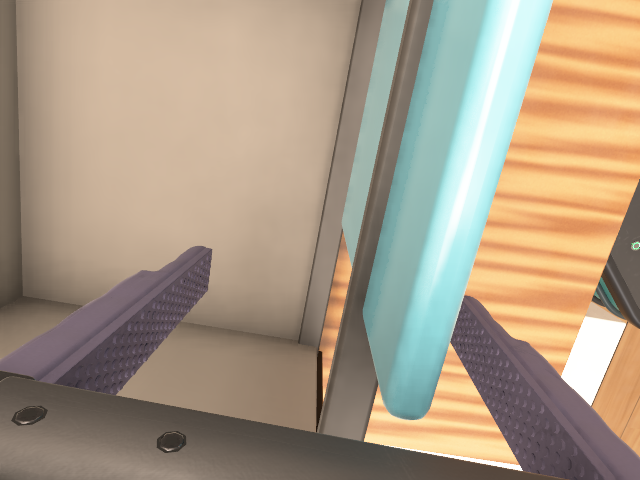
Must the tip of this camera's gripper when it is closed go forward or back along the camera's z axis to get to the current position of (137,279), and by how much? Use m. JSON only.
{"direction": "back", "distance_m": 0.058}

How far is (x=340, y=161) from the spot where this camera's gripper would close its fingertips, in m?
0.14

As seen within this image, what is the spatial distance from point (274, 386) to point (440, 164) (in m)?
0.26

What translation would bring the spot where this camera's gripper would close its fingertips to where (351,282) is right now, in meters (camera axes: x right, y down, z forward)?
(0.004, -0.015, -0.087)

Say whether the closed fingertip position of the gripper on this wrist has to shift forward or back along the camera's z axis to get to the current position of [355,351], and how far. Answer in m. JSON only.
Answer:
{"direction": "back", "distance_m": 0.083}

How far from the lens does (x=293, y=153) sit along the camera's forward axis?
0.31 meters

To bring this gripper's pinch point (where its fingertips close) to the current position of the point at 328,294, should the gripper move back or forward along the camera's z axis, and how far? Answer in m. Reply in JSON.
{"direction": "forward", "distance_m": 0.134}

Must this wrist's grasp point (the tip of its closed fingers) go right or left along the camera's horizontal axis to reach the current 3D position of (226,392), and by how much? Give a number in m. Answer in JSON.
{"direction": "left", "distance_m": 0.071}

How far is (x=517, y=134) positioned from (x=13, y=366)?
0.34 meters

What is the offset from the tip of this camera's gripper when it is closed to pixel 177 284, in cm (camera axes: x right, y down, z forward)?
(-6.4, -0.9, -4.7)

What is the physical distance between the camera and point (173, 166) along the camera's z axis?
0.32m

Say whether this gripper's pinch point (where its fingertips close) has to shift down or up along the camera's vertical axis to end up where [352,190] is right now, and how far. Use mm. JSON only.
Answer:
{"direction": "up", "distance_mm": 54}

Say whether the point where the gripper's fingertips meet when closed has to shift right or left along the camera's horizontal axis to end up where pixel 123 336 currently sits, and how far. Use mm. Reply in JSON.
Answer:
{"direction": "left", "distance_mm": 65}

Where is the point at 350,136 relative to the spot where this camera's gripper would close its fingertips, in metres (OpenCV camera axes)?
(0.018, -0.108, 0.099)

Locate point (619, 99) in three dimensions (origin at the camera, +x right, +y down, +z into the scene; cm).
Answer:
(23.8, -11.2, 31.1)

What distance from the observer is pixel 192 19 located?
289 mm

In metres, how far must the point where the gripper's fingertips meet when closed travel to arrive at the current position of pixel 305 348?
0.16

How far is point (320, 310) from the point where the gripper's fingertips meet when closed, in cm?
14.3

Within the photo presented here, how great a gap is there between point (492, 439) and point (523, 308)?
5.74 inches

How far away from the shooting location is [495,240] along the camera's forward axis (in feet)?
1.12
